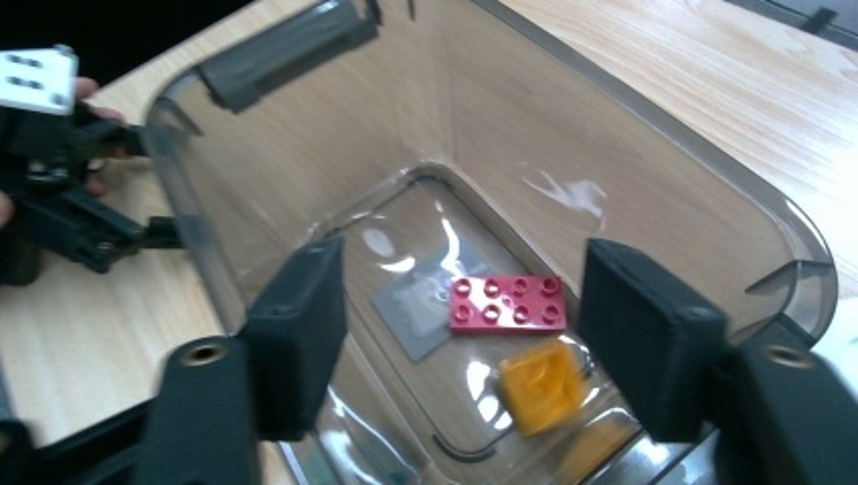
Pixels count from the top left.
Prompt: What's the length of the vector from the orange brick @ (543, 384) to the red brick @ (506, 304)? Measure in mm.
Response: ~47 mm

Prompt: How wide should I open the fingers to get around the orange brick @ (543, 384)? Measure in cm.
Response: ~4.4 cm

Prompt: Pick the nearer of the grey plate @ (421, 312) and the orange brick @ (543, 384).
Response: the orange brick

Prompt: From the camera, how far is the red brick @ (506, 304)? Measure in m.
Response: ~0.245 m

